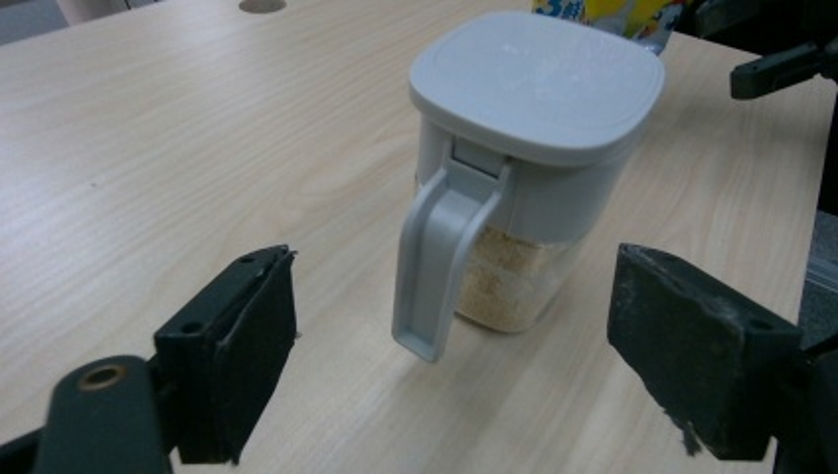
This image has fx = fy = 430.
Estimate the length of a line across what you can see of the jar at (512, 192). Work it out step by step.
Real size ≈ 6.8 cm
Opposite edges: (419, 149), (589, 228)
Apparent size = √((589 - 419)² + (228 - 149)²) = 187 px
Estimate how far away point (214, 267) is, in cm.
22.1
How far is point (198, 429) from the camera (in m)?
0.067
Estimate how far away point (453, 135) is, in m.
0.130
